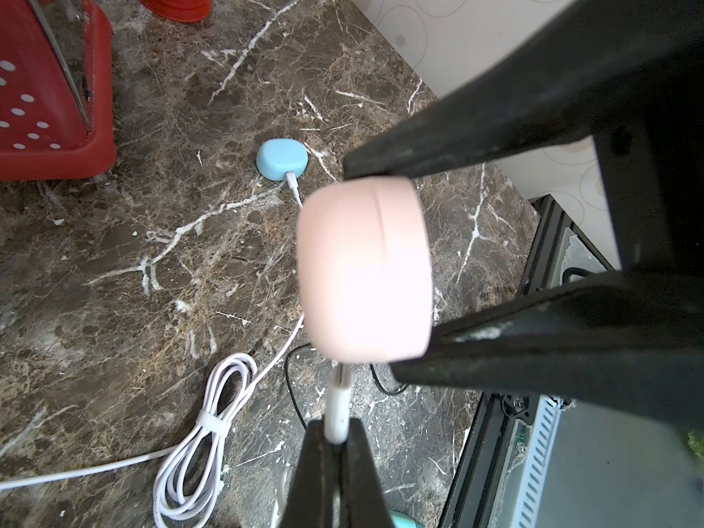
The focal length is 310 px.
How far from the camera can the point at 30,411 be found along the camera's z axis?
21.1cm

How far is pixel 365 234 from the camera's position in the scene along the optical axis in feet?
0.20

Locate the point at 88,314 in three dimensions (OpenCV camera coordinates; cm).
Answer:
(-22.0, 3.9, 24.2)

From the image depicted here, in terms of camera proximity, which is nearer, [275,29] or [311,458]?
[311,458]

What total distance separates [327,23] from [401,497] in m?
0.61

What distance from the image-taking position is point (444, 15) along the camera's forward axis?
53.3 centimetres

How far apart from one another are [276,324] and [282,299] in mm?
26

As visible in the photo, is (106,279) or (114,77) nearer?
(106,279)

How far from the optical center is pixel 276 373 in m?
0.30

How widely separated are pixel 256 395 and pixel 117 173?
23.9cm

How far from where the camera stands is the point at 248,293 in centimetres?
30.9

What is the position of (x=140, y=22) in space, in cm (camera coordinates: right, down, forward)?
(-24.3, -25.9, 33.2)

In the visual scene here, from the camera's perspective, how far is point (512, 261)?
1.726ft

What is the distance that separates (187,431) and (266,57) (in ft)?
1.38

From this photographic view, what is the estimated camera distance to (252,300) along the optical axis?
30.9 cm

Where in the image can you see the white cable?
[203, 438]

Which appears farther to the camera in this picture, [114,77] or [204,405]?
[114,77]

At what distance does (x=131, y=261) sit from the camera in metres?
0.27
